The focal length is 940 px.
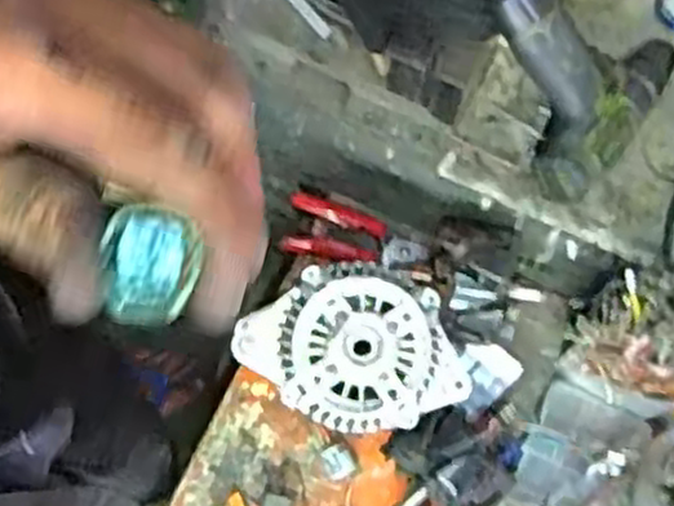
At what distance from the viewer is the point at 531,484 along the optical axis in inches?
32.72

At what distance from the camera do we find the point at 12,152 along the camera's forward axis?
228mm

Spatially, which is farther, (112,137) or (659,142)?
(659,142)

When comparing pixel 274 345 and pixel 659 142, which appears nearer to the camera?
pixel 274 345

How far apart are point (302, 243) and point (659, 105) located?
360 millimetres

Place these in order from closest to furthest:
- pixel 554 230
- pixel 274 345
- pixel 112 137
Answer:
pixel 112 137 → pixel 274 345 → pixel 554 230

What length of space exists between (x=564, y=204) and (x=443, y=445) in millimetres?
248

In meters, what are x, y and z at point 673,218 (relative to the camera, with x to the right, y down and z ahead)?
(0.293, -0.028, 0.831)

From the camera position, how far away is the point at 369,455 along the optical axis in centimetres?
85.7

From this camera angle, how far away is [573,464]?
82.9cm

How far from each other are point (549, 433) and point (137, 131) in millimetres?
691

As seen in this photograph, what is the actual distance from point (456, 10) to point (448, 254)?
0.20 metres

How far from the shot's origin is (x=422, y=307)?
762 millimetres

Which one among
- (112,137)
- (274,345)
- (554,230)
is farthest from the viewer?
(554,230)

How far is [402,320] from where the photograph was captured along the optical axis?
75.5 cm

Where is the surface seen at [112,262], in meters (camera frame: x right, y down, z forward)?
(-0.054, 0.003, 0.224)

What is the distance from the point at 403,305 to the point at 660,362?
22.5 cm

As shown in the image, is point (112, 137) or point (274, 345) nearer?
point (112, 137)

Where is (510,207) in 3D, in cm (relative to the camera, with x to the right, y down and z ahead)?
(15.7, -4.0, 86.0)

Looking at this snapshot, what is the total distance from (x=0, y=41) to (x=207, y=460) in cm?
69.1

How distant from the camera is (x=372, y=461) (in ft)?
2.81

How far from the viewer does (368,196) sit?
92.0 cm

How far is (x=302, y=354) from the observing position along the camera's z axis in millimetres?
752
